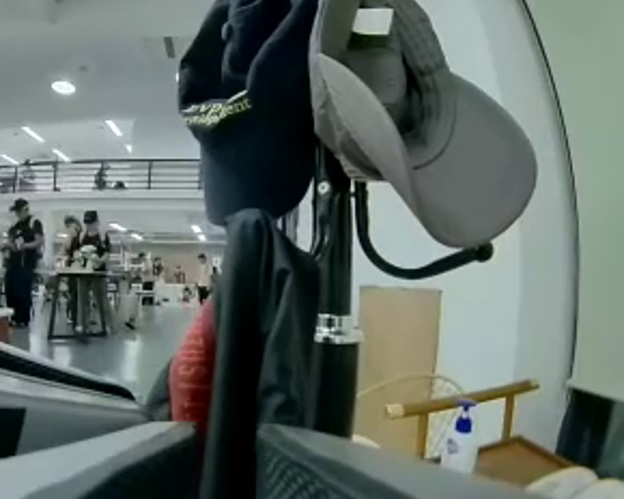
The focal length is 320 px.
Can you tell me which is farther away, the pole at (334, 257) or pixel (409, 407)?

Pixel (409, 407)

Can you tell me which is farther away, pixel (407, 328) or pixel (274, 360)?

Pixel (407, 328)

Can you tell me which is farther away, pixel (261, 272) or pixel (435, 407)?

Pixel (435, 407)

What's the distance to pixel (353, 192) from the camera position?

29.6 cm

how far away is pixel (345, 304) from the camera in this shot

28.8 cm

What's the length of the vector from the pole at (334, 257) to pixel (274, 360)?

14.3 cm

